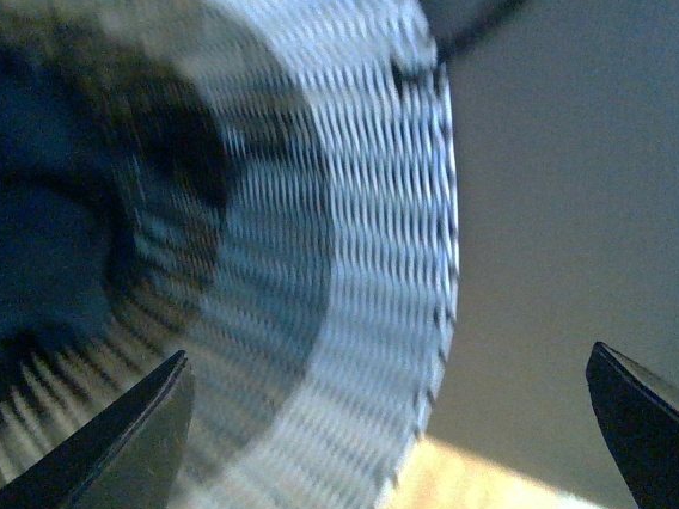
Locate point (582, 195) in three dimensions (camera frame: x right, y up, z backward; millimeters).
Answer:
(140, 34, -272)

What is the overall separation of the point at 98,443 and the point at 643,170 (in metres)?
0.275

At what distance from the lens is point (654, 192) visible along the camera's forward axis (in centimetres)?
25.3

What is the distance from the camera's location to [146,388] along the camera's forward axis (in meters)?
0.085

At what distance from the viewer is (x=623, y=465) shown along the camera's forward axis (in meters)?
0.088

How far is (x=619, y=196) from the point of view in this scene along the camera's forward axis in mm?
263

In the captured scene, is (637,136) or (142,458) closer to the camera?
(142,458)

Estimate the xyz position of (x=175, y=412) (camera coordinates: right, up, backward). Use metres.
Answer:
(-0.031, -0.030, -0.089)

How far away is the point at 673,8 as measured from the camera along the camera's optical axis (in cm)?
20.9

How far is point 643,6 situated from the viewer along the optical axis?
0.695ft

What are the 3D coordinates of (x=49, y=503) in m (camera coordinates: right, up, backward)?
(-0.038, -0.032, -0.061)

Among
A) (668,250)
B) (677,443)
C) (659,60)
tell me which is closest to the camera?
(677,443)

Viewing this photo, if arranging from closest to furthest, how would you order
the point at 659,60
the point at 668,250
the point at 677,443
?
the point at 677,443, the point at 659,60, the point at 668,250

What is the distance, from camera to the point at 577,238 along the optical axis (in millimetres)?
289

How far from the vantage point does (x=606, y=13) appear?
0.218 metres

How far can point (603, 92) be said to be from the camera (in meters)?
0.237

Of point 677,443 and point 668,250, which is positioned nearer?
point 677,443

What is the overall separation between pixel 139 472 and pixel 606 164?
26.6cm

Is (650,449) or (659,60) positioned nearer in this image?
(650,449)

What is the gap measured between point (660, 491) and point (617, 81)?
214 mm

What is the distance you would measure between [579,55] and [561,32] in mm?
15

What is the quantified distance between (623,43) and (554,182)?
7.9cm

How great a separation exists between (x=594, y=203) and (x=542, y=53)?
9.2 centimetres
